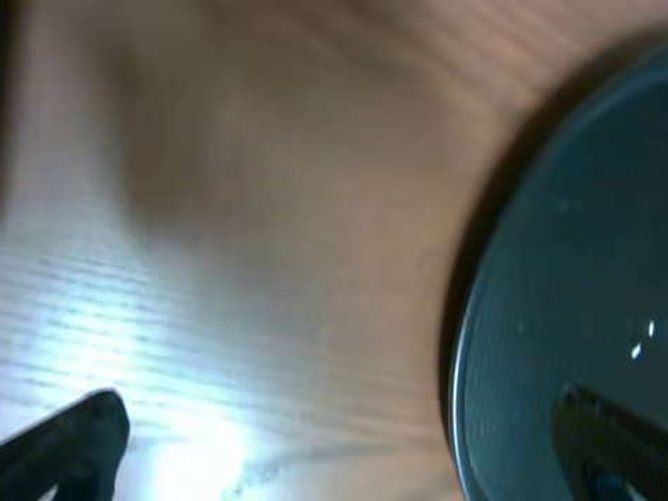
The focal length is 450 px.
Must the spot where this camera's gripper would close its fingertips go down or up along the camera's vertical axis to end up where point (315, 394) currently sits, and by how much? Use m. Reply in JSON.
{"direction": "down", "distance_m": 0.038}

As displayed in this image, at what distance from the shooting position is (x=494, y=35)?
0.221 m

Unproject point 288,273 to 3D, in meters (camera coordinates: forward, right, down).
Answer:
(0.210, -0.021, 0.011)

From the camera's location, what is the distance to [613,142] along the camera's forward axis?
25.1 centimetres

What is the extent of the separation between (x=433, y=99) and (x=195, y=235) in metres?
0.128

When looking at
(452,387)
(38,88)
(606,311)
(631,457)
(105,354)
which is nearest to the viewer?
(631,457)

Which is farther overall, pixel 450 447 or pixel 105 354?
pixel 450 447

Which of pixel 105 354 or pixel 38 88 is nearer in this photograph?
pixel 38 88

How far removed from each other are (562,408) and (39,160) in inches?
7.43

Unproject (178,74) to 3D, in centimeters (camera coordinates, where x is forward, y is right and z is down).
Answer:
(18.1, -6.2, -7.0)

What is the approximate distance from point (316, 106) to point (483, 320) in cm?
14.2

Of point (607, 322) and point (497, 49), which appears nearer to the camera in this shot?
point (497, 49)

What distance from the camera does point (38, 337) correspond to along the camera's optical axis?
18.1 centimetres

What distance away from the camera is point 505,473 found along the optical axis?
27.0 cm

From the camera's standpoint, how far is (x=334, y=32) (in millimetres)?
197

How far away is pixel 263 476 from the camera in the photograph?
0.223 m

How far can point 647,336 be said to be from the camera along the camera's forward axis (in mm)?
288

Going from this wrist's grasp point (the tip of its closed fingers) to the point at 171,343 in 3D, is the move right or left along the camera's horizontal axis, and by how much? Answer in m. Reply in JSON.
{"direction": "left", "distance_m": 0.071}

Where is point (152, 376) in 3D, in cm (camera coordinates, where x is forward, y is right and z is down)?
(19.8, -7.9, 5.5)

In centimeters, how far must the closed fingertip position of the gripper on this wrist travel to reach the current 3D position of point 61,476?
5.0

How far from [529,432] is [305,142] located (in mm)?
216

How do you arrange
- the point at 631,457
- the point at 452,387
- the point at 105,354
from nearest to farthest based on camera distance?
the point at 631,457, the point at 105,354, the point at 452,387

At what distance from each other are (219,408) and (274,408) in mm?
26

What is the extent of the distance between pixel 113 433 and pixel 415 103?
18.3 cm

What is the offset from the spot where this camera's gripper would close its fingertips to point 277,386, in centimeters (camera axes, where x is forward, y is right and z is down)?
(12.2, -2.7, 3.1)

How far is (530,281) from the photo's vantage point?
0.250 meters

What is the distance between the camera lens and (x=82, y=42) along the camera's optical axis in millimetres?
169
